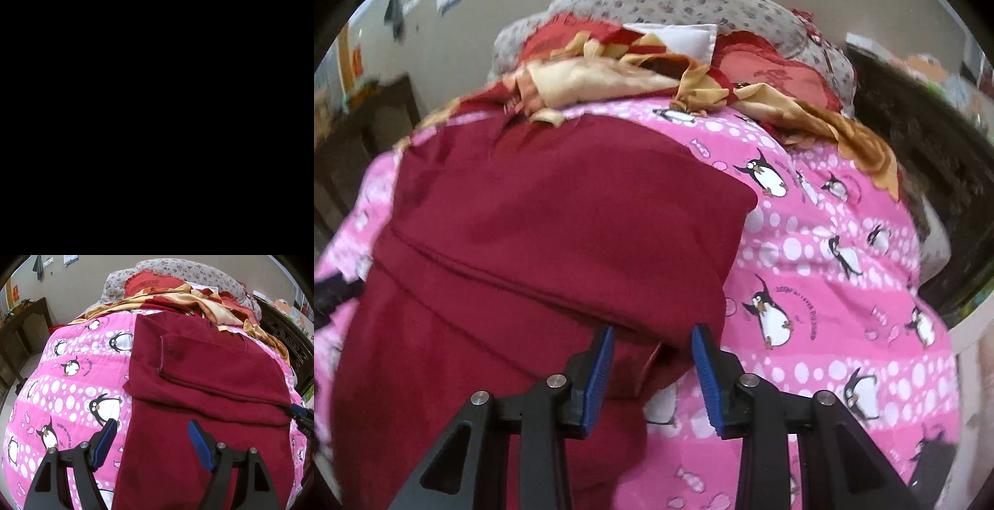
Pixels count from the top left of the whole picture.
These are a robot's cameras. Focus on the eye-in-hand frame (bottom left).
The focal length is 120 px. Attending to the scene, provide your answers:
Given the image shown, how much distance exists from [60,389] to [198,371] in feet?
0.779

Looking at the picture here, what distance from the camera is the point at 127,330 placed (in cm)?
22.9

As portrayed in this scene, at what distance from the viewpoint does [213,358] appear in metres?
0.194

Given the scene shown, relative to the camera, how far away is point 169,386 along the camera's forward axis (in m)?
0.169

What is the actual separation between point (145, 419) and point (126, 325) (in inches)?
8.02

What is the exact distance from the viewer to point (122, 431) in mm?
153

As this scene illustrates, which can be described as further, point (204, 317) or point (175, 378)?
point (204, 317)

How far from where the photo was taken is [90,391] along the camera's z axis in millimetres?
177

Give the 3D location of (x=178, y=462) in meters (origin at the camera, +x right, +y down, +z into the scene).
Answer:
(0.033, 0.089, 0.125)

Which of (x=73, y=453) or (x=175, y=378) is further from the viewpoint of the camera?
(x=175, y=378)

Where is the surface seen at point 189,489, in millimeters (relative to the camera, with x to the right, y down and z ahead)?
(47, 123, 103)

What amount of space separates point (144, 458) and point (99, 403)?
0.103 metres

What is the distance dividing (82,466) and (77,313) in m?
1.535

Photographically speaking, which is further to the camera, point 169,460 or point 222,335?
point 222,335

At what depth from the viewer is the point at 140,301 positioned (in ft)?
0.889

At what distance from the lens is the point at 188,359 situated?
19.2 centimetres

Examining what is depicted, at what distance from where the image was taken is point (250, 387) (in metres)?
0.169

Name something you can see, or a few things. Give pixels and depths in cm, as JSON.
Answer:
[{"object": "pink penguin quilt", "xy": [78, 376], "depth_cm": 18.4}]
